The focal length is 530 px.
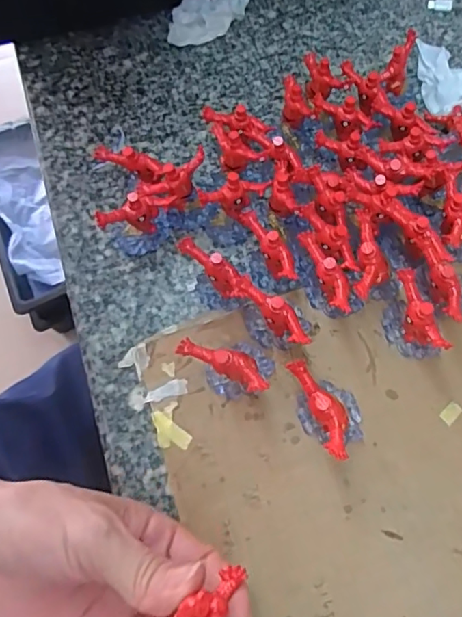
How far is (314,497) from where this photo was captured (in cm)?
29.8

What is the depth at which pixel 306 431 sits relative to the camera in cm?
30.9

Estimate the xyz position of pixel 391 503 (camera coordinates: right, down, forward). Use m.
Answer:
(0.085, 0.100, 0.292)

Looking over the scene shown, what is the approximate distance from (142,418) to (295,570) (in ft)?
0.38

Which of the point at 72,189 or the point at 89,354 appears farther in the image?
the point at 72,189

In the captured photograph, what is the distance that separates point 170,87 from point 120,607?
0.35m

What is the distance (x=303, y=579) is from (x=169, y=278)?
18.8 centimetres

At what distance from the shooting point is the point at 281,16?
0.45 m

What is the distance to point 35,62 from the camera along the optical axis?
451 millimetres

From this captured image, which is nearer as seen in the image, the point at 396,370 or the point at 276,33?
the point at 396,370

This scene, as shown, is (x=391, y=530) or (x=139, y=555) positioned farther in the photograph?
(x=391, y=530)

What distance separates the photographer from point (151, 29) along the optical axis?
17.99 inches

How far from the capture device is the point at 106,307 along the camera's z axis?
0.36 metres

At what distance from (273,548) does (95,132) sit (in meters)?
0.32

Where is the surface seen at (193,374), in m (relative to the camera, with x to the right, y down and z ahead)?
(-0.021, 0.037, 0.329)

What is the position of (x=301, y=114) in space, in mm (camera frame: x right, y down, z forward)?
(50, -138, 361)

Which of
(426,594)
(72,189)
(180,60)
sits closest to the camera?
(426,594)

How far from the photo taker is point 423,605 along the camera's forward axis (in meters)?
0.27

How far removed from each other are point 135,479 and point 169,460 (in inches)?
0.80

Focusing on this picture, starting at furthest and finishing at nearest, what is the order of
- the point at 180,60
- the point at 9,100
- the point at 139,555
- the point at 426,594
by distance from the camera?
the point at 9,100, the point at 180,60, the point at 426,594, the point at 139,555

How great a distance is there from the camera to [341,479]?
29.9 cm

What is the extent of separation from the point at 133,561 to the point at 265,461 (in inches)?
3.56

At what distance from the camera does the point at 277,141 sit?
0.34 m
